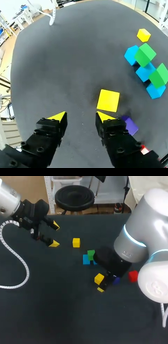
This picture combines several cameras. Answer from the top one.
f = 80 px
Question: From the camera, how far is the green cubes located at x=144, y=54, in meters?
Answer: 0.099 m.

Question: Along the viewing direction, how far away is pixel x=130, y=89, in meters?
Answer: 0.142 m.

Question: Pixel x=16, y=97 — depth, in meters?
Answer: 0.172 m.

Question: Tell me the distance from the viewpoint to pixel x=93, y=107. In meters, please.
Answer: 0.143 m.

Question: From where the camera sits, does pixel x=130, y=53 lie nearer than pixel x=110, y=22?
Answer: Yes.

